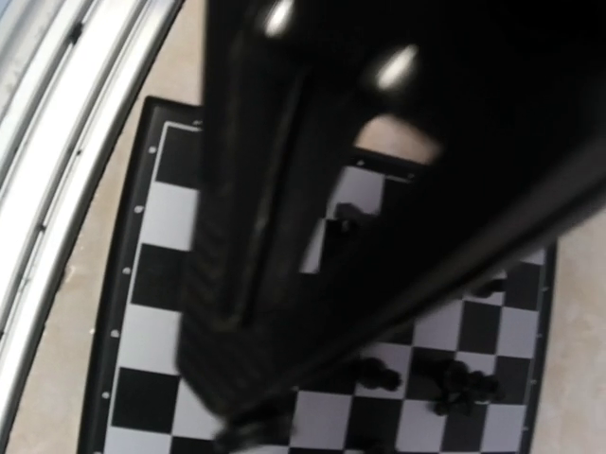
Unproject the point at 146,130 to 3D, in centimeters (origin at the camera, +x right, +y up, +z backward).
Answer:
(-8.0, 5.1, -24.4)

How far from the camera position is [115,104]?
256 mm

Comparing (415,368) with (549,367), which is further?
(549,367)

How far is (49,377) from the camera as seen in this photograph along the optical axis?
0.232 meters

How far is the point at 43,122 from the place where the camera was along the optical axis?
24.3 cm

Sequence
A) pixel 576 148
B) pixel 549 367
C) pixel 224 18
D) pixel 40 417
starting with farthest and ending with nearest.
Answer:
pixel 549 367
pixel 40 417
pixel 224 18
pixel 576 148

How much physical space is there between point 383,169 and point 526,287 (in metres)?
0.128

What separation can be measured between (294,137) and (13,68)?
241 mm

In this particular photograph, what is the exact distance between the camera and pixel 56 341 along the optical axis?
9.27 inches

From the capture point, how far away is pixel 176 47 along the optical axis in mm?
269

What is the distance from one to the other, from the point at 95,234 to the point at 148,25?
12.5 cm

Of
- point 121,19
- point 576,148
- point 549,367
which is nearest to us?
point 576,148

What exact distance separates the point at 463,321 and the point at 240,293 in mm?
236

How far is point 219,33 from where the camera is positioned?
2.68 inches

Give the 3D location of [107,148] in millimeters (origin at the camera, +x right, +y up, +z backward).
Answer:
(-105, 43, -253)

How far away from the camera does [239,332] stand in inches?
3.01

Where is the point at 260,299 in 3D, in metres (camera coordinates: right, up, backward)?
(-0.007, -0.013, -0.083)

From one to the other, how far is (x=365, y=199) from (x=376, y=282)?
0.719 ft

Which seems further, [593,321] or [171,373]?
[593,321]

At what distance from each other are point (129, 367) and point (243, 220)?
18.5 cm

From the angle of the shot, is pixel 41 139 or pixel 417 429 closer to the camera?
pixel 41 139

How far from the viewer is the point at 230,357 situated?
78 millimetres

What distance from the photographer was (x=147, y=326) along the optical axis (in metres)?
0.234
